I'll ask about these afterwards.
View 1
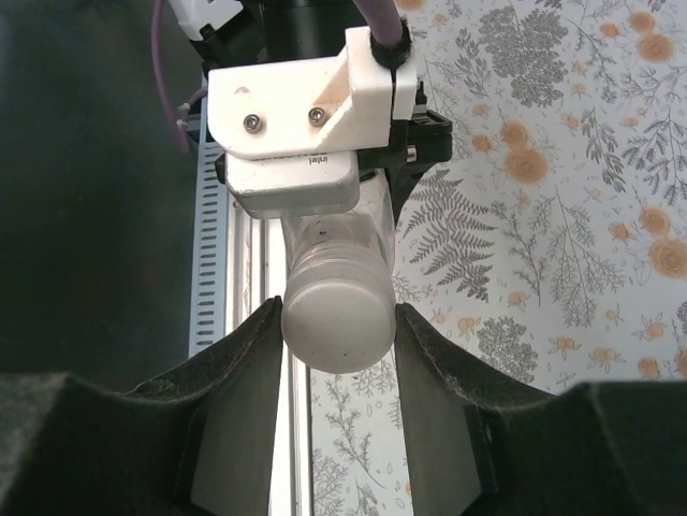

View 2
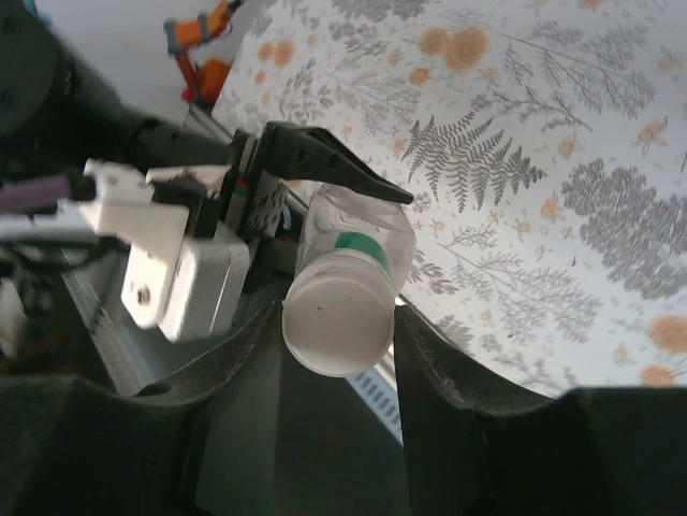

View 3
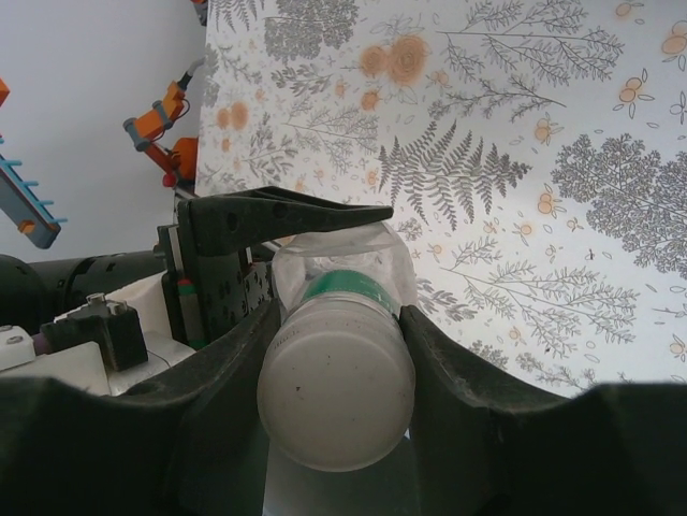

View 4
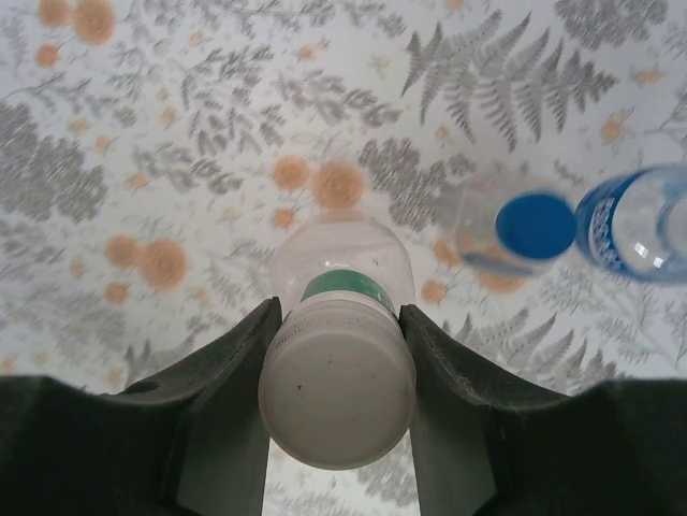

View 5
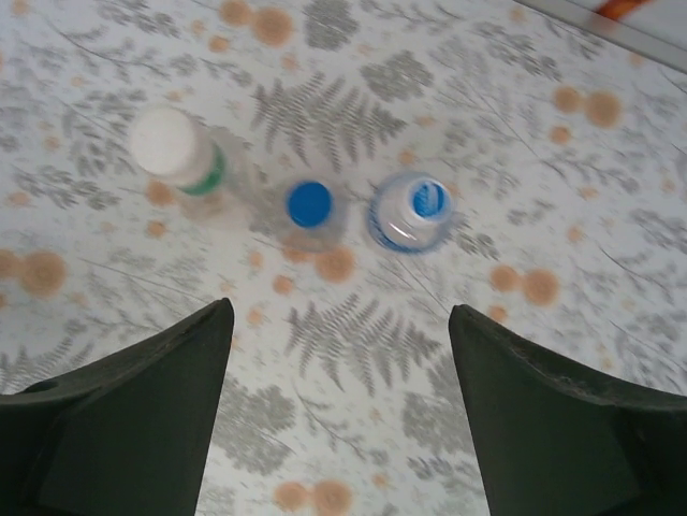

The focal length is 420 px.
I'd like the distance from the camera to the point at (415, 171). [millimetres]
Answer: 437 mm
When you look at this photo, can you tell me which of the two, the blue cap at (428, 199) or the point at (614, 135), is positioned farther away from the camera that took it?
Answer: the point at (614, 135)
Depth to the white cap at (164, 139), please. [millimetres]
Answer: 226 mm
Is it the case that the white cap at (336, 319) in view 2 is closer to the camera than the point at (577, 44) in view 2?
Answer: yes
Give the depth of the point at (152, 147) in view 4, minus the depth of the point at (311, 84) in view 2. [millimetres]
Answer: -208 mm
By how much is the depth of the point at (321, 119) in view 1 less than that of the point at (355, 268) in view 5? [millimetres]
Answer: 307 mm
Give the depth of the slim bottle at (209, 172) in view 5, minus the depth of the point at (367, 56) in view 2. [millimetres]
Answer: -270 mm
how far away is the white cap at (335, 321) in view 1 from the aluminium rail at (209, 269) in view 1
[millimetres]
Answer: 378 mm
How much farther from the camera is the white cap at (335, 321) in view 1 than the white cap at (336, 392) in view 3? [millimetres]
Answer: 35 mm
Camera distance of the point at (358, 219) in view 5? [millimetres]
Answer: 433 mm
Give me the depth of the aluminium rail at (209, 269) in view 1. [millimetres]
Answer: 485 mm
